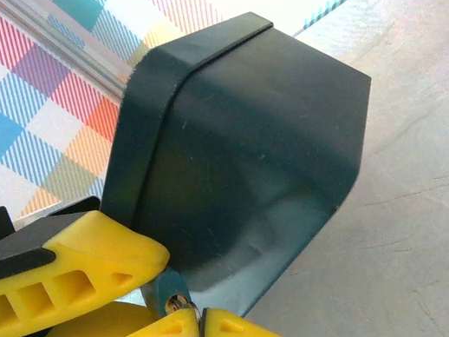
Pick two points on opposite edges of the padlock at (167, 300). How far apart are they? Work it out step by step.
Real size ≈ 1.5 cm
Opposite edges: (150, 308), (188, 291)
Size in pixels = √((188 - 150)² + (308 - 291)²) = 42 px
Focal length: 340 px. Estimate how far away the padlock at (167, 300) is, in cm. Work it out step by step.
Depth = focal length · real size / size in pixels = 340 · 1.5 / 42 = 12.1 cm
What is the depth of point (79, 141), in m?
0.75
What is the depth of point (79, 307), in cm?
10.7
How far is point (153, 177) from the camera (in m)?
0.11
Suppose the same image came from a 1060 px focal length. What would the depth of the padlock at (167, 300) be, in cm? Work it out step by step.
Depth = focal length · real size / size in pixels = 1060 · 1.5 / 42 = 37.9 cm
